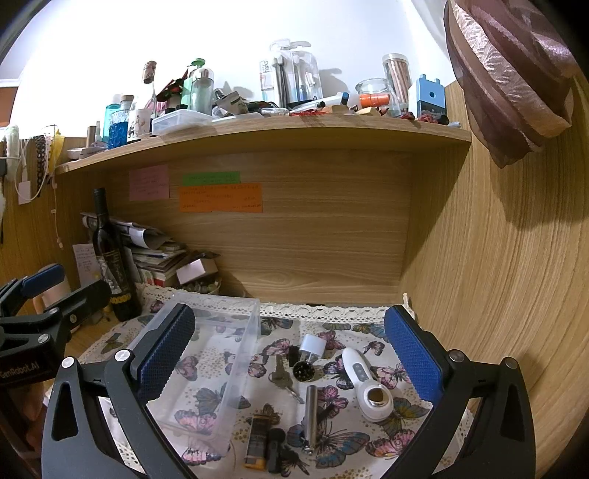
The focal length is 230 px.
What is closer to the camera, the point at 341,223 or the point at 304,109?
the point at 304,109

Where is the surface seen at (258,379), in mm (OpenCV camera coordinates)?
(-44, 199, 290)

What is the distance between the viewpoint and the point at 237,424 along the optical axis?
0.21 m

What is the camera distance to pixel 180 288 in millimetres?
459

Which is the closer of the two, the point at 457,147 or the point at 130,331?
the point at 457,147

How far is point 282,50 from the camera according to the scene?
33.1cm

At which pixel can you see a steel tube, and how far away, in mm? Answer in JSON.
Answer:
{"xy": [311, 416], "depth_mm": 222}

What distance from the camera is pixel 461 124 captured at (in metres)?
0.21

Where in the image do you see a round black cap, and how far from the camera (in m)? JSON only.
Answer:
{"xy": [303, 370], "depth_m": 0.297}

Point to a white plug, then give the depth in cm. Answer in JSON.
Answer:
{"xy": [312, 348], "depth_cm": 32.2}

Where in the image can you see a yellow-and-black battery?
(256, 440)

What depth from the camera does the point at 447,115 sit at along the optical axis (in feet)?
0.78

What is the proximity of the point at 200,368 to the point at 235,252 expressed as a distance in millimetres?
278

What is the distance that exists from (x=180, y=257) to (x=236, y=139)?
331mm

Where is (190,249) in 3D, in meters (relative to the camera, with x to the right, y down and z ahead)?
(-0.244, 0.013, 0.528)

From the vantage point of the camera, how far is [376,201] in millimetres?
440

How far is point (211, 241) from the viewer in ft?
1.69

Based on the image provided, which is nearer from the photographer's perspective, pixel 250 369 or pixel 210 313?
pixel 250 369

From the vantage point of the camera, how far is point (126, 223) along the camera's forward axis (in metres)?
0.39

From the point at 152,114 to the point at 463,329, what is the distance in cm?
56.8

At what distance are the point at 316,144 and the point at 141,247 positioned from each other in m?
0.44
